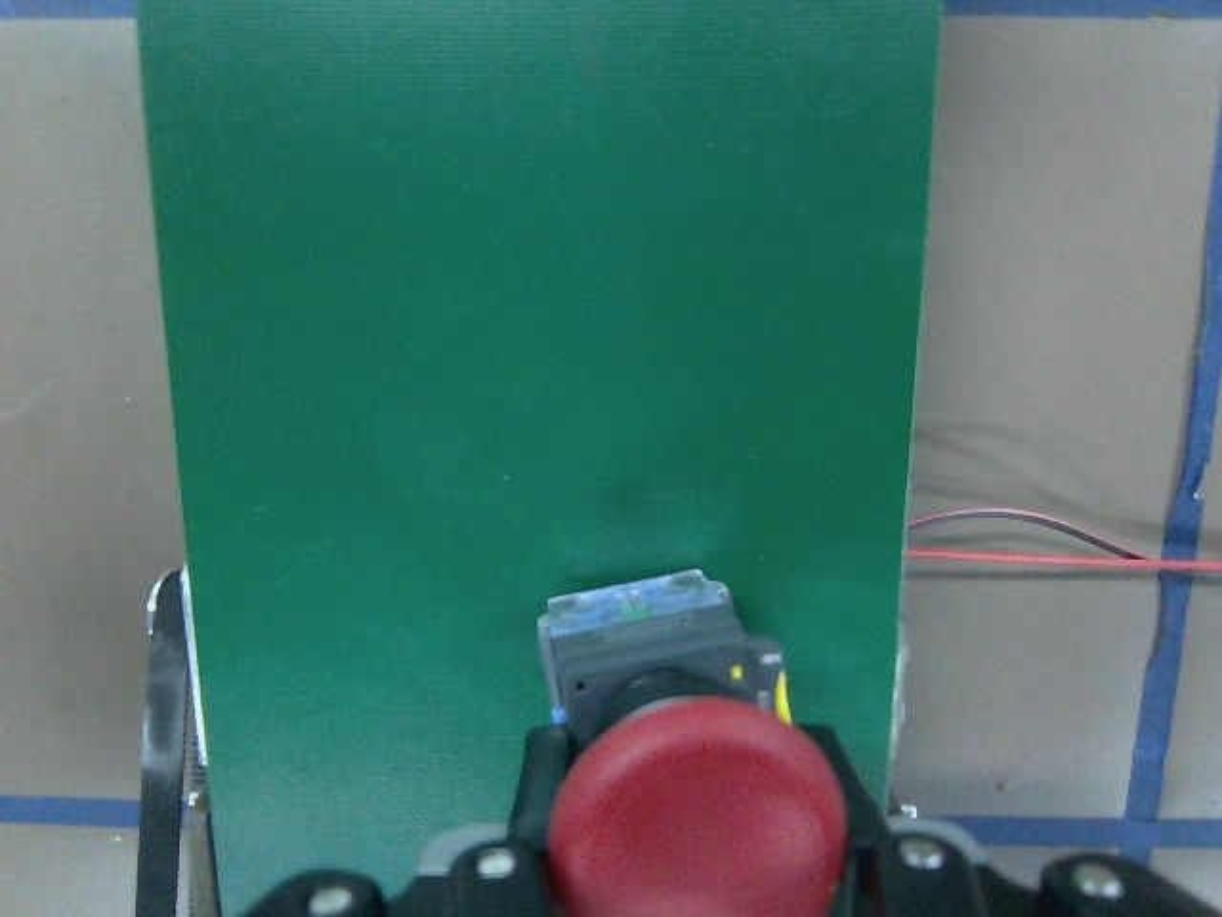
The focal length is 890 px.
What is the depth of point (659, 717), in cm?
12.3
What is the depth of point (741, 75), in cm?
16.2
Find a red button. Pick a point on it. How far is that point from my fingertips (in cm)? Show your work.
Where the fingertips would meet: pixel (680, 778), depth ≈ 16.0 cm
Red button: pixel (701, 810), depth ≈ 11.8 cm
Ahead = object depth - fingertip depth = 11.8 - 16.0 = -4.2 cm
Right of the fingertips ≈ 0.0 cm
Down from the fingertips ≈ -1.1 cm
Total distance = √(ahead² + right² + down²) = √((-4.2)² + 0.0² + (-1.1)²) = 4.3 cm
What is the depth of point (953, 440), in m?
0.248
